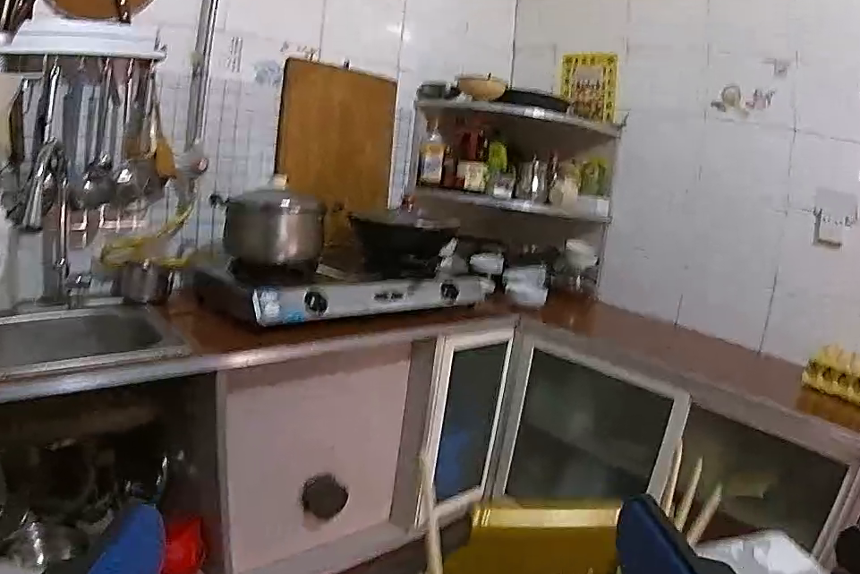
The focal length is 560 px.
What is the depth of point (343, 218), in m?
1.69
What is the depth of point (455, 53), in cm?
188.8
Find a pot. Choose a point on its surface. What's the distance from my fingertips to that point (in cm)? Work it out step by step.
Where the fingertips would meet: pixel (385, 493), depth ≈ 13.1 cm
Pot: pixel (275, 225), depth ≈ 120.6 cm
Ahead = object depth - fingertip depth = 120.6 - 13.1 = 107.5 cm
Right of the fingertips ≈ -24.9 cm
Down from the fingertips ≈ -31.4 cm
Distance = √(ahead² + right² + down²) = √(107.5² + (-24.9)² + (-31.4)²) = 114.7 cm
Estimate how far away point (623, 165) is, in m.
1.81
